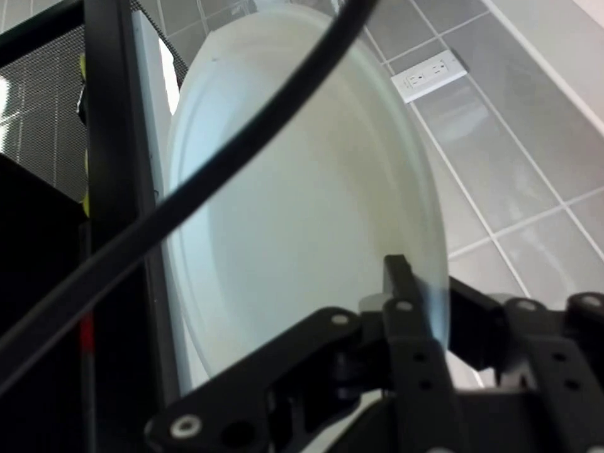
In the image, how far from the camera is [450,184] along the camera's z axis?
2.243 feet

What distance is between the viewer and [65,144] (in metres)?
1.047

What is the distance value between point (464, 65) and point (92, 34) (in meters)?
0.568

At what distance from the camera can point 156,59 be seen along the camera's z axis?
590 mm

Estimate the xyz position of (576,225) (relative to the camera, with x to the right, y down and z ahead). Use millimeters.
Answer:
(360, -1, 585)

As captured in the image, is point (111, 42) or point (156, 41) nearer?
point (111, 42)

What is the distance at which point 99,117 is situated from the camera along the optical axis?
0.493m

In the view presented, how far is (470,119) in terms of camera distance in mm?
724

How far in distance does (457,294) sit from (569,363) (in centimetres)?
4.4

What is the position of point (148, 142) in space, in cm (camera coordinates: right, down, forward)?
(-15.3, -8.4, 47.2)

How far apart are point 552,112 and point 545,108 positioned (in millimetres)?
12

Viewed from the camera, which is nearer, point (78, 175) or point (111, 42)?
point (111, 42)

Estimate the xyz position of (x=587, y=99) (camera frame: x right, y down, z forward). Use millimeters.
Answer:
(422, -188, 659)

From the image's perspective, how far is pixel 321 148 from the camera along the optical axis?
20.7 centimetres

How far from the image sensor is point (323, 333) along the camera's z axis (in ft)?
0.369

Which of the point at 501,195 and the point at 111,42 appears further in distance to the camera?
the point at 501,195

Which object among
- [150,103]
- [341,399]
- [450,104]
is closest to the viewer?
[341,399]

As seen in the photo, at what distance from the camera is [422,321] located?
11.6cm

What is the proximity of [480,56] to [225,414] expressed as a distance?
821mm

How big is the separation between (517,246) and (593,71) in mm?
311

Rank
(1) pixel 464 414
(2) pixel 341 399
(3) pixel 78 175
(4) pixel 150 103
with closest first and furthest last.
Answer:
(1) pixel 464 414
(2) pixel 341 399
(4) pixel 150 103
(3) pixel 78 175

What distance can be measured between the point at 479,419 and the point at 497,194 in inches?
24.41

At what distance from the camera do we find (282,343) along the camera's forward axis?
0.109 metres
